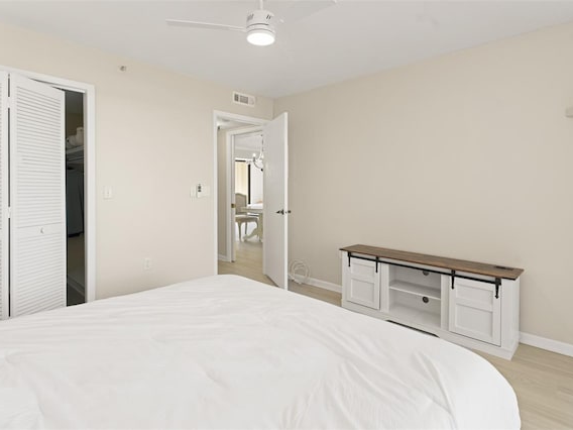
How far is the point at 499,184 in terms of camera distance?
2.82 meters

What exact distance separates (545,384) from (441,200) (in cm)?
160

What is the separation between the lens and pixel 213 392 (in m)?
1.04

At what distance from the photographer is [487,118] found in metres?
2.86

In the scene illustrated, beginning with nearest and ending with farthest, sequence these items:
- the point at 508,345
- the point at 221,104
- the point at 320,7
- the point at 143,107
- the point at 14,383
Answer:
the point at 14,383 < the point at 320,7 < the point at 508,345 < the point at 143,107 < the point at 221,104

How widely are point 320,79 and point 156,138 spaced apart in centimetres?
185

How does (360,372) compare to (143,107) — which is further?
(143,107)

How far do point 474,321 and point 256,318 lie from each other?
1946 millimetres

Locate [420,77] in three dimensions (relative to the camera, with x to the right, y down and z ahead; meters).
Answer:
(1.27, -1.31, 3.25)

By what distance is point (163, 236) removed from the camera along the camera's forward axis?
359cm

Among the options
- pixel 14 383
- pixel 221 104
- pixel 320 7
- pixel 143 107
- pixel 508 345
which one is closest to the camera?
pixel 14 383

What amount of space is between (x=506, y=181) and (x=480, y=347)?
1343mm

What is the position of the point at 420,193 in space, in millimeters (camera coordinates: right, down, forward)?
(1301, -211, 3323)

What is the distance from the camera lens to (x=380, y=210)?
3.64 meters

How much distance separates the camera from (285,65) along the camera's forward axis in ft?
11.1

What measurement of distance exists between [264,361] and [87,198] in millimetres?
2568

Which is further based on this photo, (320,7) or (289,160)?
(289,160)

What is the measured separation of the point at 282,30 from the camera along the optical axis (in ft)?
8.68

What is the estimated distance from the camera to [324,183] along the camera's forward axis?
13.6 feet

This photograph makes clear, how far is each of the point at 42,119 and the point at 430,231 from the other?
3431mm

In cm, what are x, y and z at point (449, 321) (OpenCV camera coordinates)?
(133, 87, 278)

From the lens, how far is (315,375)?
113 centimetres
